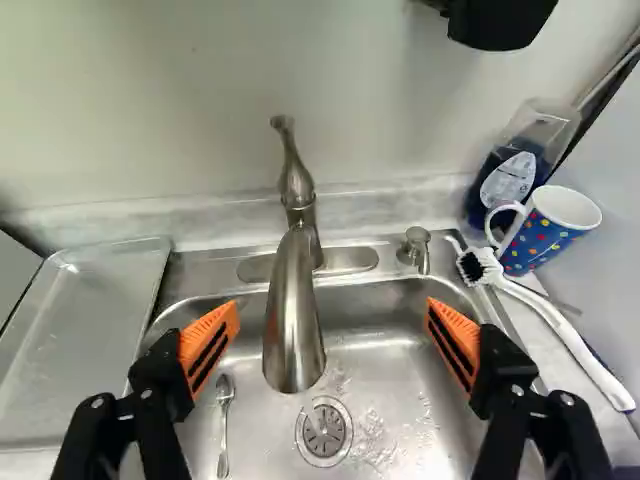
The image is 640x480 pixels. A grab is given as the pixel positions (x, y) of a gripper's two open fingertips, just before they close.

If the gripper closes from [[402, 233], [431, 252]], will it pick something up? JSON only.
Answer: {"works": true}

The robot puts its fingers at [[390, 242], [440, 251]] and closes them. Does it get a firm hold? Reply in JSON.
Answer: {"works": true}

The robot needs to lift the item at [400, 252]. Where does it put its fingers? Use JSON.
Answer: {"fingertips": [[398, 244], [432, 251]]}

